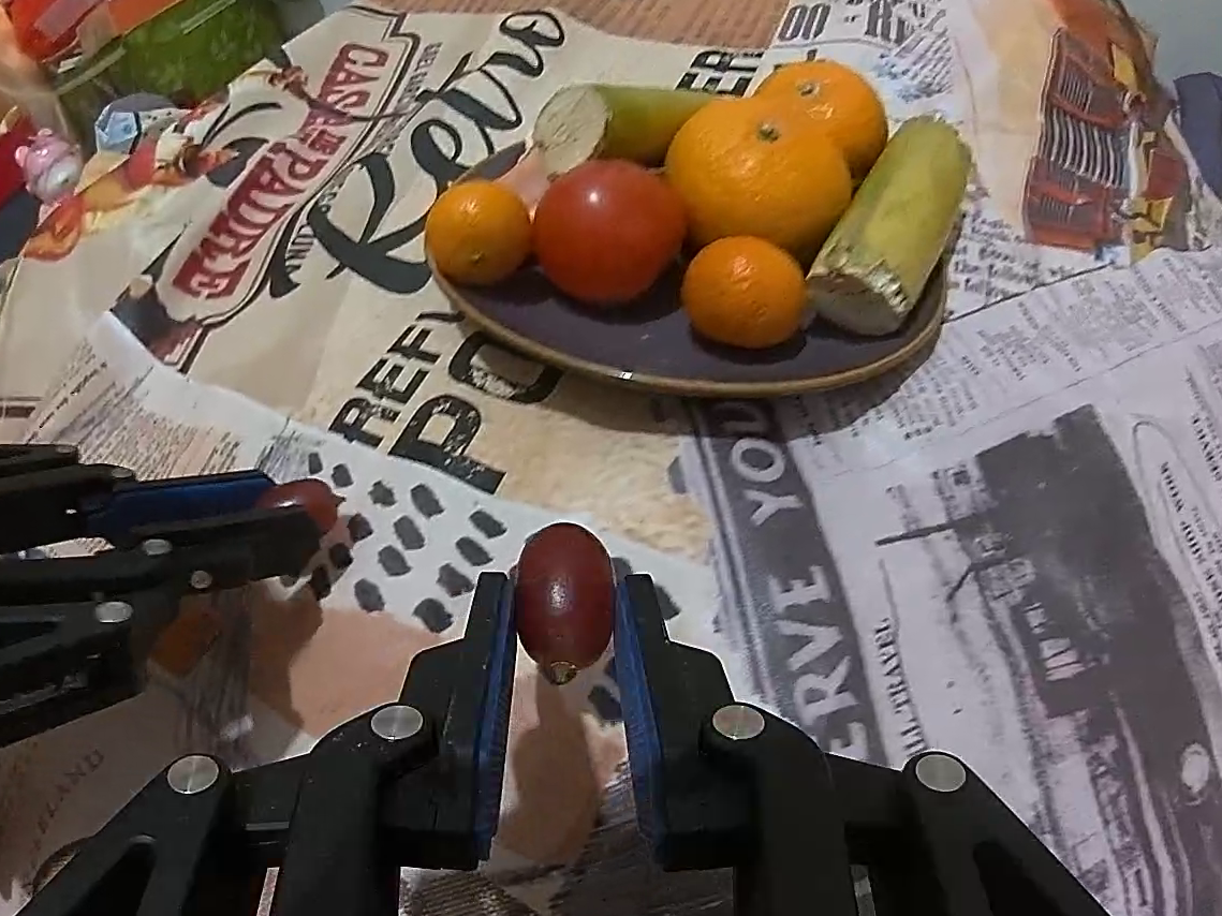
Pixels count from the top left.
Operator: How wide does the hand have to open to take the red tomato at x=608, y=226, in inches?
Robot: 2 in
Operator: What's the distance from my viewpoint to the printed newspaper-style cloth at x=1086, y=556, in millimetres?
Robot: 142 mm
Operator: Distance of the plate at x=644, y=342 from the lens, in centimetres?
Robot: 20 cm
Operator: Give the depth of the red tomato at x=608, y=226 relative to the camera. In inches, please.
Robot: 8 in
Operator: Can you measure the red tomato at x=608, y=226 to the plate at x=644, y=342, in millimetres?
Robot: 37 mm
